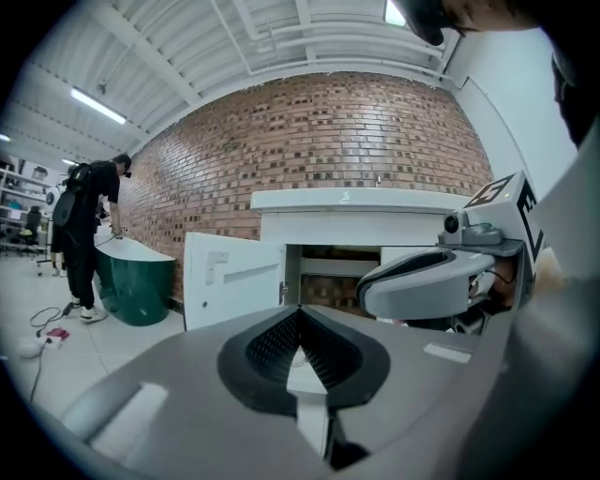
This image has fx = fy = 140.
**If I'm looking through this camera, how far away is the surface at column 192, row 172, in inches?**
43.7 inches

**How far are the surface at column 213, row 125 and the surface at column 374, row 127 from each other, in inches?**
62.1 inches

**How far into the scene is the surface at column 213, row 125, counting from the camera, in inches?**
44.8 inches

**Guess how far the surface at column 172, row 262 is from the lens. In inches, please.**
40.3 inches

**The surface at column 295, row 129 and the surface at column 345, row 203: which one is nearer to the camera?**
the surface at column 345, row 203

**What's the distance to the surface at column 374, row 127 from the camera position, in inches?**
33.4 inches

**I'd like the distance from the camera to the surface at column 395, row 187. In inches, please.**
31.3 inches

